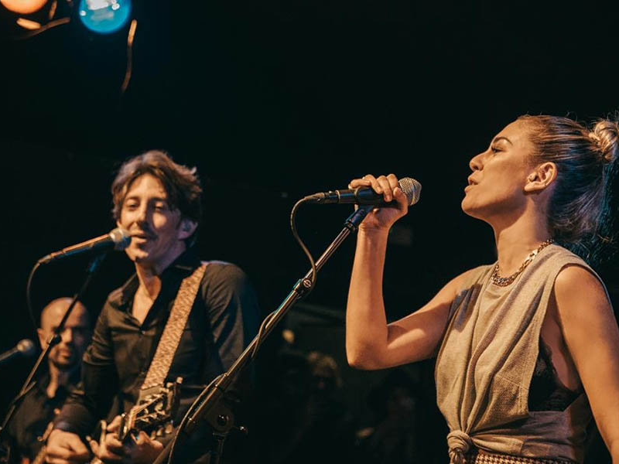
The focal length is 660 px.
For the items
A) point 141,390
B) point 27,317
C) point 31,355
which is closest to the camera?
point 141,390

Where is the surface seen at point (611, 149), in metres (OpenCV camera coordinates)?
(1.03, -0.28, 2.25)

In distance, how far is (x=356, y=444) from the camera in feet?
19.3

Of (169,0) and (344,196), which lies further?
(169,0)

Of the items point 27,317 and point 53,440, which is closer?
point 53,440

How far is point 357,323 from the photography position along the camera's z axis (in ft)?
7.28

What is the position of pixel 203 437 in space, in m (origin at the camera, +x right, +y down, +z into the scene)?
(-0.45, 0.86, 2.78)

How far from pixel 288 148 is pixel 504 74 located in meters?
1.89

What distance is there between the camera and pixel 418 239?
603 cm

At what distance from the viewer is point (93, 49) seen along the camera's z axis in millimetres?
4753

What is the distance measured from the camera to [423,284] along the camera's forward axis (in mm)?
5980

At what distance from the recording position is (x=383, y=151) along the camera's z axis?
212 inches

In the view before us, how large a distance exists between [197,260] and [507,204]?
1.71 metres

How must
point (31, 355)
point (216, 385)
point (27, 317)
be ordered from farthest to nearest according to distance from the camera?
point (27, 317), point (31, 355), point (216, 385)

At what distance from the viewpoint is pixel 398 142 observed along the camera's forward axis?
5259 millimetres

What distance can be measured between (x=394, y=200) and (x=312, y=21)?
8.79ft

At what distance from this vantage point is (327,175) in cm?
569

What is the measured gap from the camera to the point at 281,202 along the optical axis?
585 cm

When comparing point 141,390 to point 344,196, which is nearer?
point 344,196

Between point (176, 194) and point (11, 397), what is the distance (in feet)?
9.32

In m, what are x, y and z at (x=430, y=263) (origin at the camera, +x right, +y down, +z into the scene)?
(1.08, 0.28, 5.94)

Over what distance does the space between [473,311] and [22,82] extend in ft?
13.2

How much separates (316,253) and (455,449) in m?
3.87
